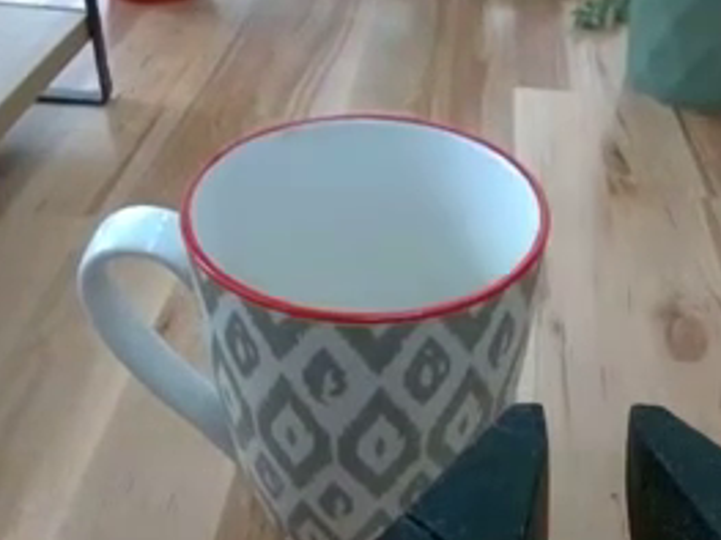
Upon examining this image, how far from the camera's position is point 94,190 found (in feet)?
1.338

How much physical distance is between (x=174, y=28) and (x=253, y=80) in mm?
84

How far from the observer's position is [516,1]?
1.941 ft

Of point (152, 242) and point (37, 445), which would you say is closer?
point (152, 242)

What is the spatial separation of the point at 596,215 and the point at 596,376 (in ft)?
0.348

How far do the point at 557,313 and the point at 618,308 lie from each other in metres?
0.025

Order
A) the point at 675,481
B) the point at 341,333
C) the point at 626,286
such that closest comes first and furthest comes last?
the point at 675,481
the point at 341,333
the point at 626,286

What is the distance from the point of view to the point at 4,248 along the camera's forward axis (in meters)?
0.375

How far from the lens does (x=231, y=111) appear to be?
0.467m

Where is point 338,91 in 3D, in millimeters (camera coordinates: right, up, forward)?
(-10, 95, 485)

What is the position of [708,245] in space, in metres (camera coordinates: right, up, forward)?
(0.153, 0.011, 0.373)

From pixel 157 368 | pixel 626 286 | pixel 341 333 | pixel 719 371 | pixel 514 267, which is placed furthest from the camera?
pixel 626 286

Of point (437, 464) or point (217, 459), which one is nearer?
point (437, 464)

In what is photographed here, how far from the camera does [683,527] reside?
0.250ft

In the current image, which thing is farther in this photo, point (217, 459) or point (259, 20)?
point (259, 20)

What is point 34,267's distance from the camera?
36.5 centimetres

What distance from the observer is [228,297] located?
188 mm

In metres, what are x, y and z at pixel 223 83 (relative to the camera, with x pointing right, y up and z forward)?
(-0.070, 0.098, 0.489)

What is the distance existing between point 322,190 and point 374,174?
0.047 ft

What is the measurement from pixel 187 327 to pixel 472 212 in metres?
0.144

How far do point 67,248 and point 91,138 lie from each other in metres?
0.087

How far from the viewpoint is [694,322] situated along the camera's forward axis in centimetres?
33.1

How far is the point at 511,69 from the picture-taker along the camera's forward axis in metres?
0.510
